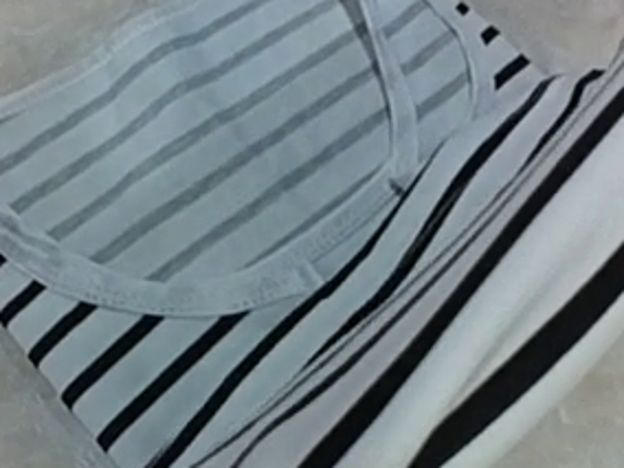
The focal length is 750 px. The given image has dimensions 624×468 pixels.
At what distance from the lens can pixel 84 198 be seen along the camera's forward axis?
0.269 m

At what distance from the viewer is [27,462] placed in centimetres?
23.3

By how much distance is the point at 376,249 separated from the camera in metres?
0.269

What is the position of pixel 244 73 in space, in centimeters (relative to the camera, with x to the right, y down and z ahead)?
(-2.7, -6.5, 29.6)

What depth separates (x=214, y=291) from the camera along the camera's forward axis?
10.22 inches

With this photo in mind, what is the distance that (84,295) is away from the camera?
255mm

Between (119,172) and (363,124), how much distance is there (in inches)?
3.81

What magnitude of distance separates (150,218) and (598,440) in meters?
0.188

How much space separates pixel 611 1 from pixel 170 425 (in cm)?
28.7

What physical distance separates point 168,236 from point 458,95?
133 millimetres

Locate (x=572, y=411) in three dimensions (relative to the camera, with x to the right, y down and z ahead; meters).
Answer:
(0.099, 0.066, 0.266)

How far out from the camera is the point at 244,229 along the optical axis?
0.271 meters

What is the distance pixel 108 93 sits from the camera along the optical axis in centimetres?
28.5

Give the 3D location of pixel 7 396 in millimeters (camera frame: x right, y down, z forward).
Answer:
(-105, 56, 240)

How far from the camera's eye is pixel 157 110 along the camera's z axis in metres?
0.285

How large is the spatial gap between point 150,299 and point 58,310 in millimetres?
33

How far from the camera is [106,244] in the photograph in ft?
0.864
